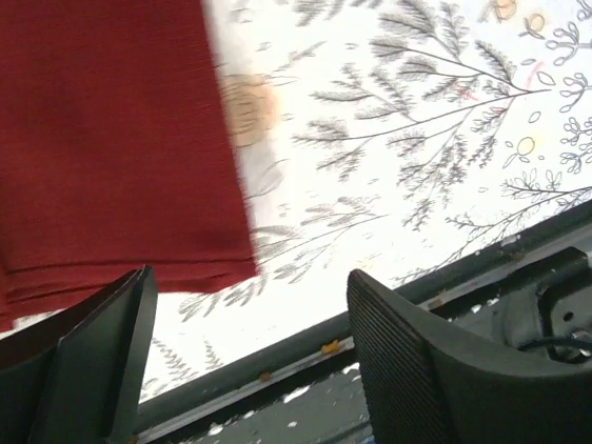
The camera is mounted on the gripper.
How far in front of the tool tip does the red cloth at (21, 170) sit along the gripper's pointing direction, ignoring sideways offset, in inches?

~1.7 inches

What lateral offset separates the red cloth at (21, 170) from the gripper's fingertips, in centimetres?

8.8 centimetres to the left

